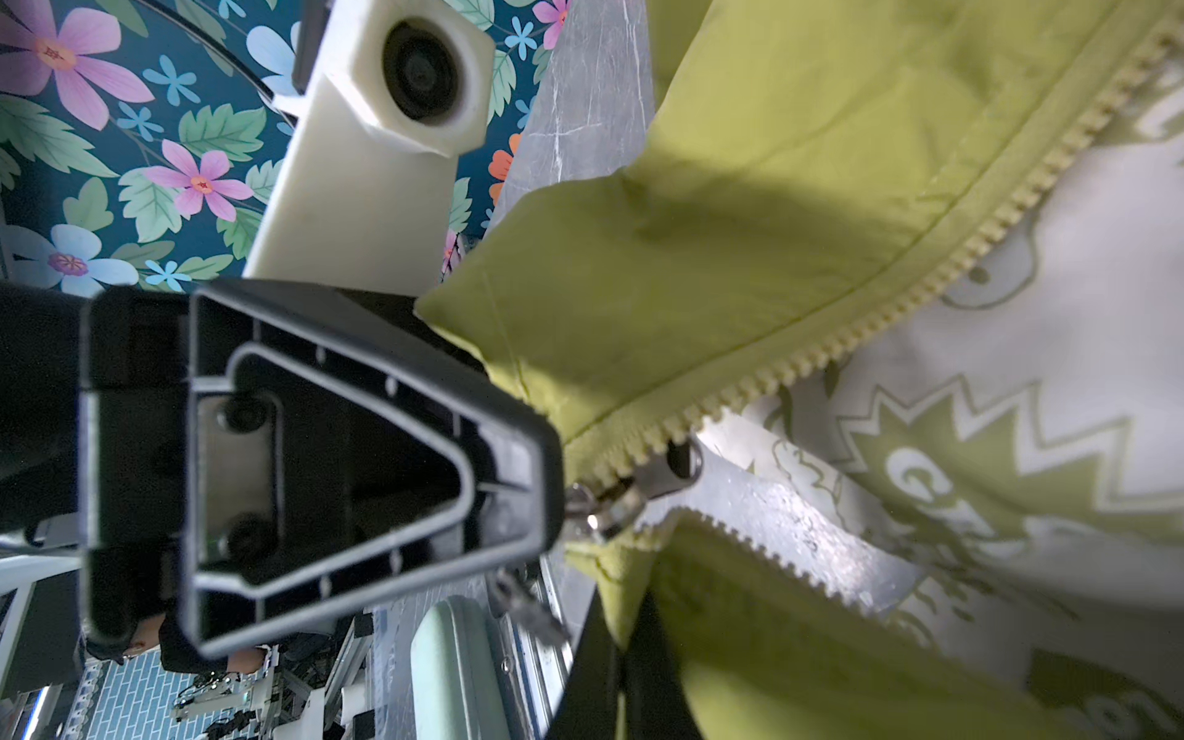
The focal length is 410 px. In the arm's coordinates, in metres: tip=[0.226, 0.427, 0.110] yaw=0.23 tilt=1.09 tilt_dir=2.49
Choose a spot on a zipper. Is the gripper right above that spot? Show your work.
Zipper: at (1005, 214)
Going straight down, the gripper lands at: (811, 551)
Gap right in the image ~ 0.077 m
Gap up in the image ~ 0.065 m
Image right, in the arm's axes = (cos(yaw), sin(yaw)) = (cos(0.23), sin(0.23)) = (0.974, 0.228)
Image up, in the arm's axes = (-sin(yaw), cos(yaw)) = (-0.228, 0.974)
Move = gap right * image right + gap up * image up = 0.077 * (0.974, 0.228) + 0.065 * (-0.228, 0.974) = (0.060, 0.081) m
New position = tip + move = (0.226, 0.427) + (0.060, 0.081) = (0.286, 0.508) m
Distance to move = sqrt(0.060**2 + 0.081**2) = 0.101 m
Lined up (within 0.02 m)? 0.101 >= 0.02, so no
